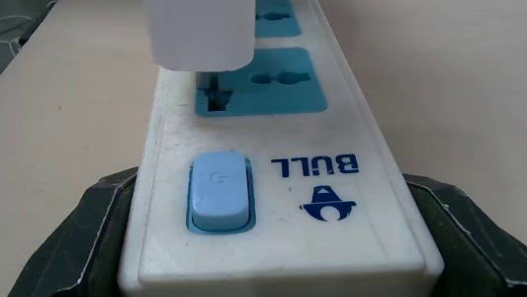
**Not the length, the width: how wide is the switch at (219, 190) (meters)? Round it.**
roughly 0.01 m

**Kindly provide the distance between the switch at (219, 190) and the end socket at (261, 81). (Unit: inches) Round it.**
About 2 in apart.

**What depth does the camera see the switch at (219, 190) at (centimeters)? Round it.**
Close to 7 cm.

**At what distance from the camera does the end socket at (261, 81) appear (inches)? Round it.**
Close to 4 in.

